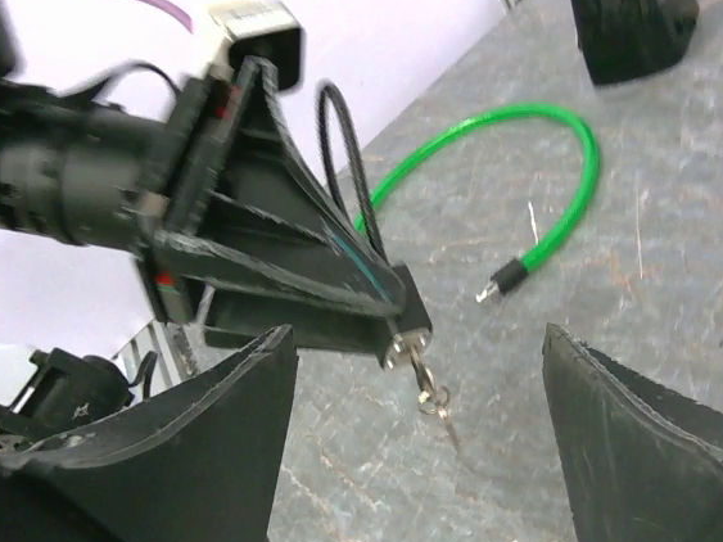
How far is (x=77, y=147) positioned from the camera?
8.51 inches

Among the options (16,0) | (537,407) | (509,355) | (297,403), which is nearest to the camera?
(537,407)

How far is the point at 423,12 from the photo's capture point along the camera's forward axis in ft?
2.679

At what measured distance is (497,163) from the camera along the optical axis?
0.544 metres

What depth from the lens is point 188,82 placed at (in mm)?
228

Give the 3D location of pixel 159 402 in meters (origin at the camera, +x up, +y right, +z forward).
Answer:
(-0.022, -0.033, 0.097)

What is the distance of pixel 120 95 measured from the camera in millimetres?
693

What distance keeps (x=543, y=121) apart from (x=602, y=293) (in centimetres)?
24.9

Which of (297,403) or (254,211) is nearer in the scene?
(254,211)

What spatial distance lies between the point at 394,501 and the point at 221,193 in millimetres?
239

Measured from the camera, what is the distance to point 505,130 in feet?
1.893

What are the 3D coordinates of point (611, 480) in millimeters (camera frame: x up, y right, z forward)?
(-36, 43, 90)

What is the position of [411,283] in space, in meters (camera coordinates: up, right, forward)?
(-0.005, 0.020, 0.218)

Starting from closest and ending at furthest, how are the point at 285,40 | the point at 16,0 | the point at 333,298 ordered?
the point at 333,298
the point at 285,40
the point at 16,0

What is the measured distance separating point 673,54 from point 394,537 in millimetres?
464

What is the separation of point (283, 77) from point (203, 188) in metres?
0.122

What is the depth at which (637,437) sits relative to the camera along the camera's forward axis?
0.079 meters

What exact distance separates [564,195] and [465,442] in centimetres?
22.6

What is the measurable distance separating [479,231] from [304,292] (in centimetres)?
31.7

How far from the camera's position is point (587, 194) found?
1.401 feet

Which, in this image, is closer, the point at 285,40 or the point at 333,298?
the point at 333,298

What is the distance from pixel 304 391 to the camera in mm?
488
